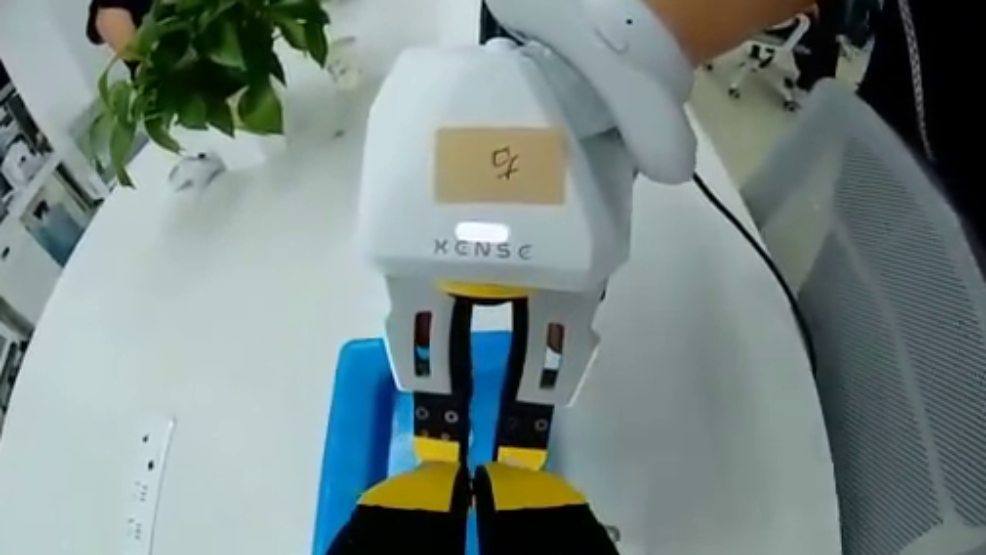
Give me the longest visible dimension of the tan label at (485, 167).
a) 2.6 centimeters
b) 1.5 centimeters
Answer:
a
